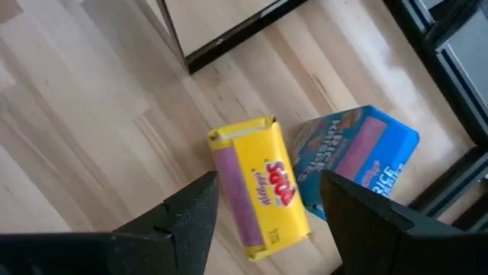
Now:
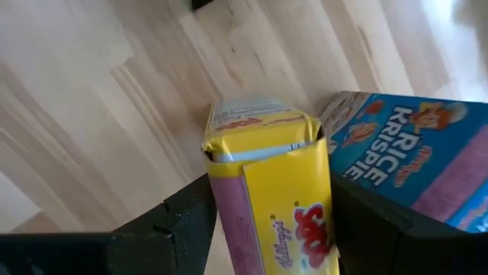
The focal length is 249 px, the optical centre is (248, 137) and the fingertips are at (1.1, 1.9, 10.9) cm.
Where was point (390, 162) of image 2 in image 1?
[327, 155]
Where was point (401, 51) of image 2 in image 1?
[350, 88]
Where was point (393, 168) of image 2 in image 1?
[328, 158]
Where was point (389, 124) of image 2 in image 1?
[328, 132]
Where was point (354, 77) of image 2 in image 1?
[315, 109]
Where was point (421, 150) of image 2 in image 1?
[341, 142]
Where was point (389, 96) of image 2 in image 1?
[330, 115]
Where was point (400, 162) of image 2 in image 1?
[332, 153]
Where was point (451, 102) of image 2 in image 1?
[356, 109]
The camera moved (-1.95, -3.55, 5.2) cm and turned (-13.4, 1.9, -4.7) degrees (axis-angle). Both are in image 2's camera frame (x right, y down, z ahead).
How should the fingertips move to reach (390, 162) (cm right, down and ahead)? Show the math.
In image 1: (327, 155)
Lens distortion: small
Without the rotation = (327, 155) rotated by (13.4, -1.9, 4.7) degrees = (319, 103)
Parallax in x = 319 - 390 = -71 px
Pixels from centre = 319 - 248 = 71 px
Depth = (focal length * move right - pixels from centre * move ahead) / parallax = (249 * (-1.95) - 71 * 5.2) / (-71) = (-485.55 - 369.2) / (-71) = -854.75 / (-71) = 12.0 cm
Right of the camera = (x - centre x) * depth / focal length = (390 - 248) * 12.0 / 249 = 6.8 cm
Down from the camera = (y - centre y) * depth / focal length = (162 - 137) * 12.0 / 249 = 1.2 cm
From the fingertips = (right, down, depth) - fingertips = (6.8, 1.2, 12.0) - (1.1, 1.9, 10.9) = (5.7, -0.7, 1.1) cm
If I closed now, would that point be between the fingertips? no
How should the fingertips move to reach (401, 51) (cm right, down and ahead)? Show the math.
In image 1: (350, 88)
Lens distortion: small
Without the rotation = (350, 88) rotated by (13.4, -1.9, 4.7) degrees = (354, 34)
Parallax in x = 354 - 401 = -47 px
Pixels from centre = 354 - 248 = 106 px
Depth = (focal length * move right - pixels from centre * move ahead) / parallax = (249 * (-1.95) - 106 * 5.2) / (-47) = (-485.55 - 551.2) / (-47) = -1036.75 / (-47) = 22.1 cm
Right of the camera ~ 13.8 cm
Down from the camera ~ -7.7 cm
From the fingertips = (right, down, depth) - fingertips = (13.8, -7.7, 22.1) - (1.1, 1.9, 10.9) = (12.7, -9.6, 11.2) cm
If I closed now, would that point be between the fingertips? no
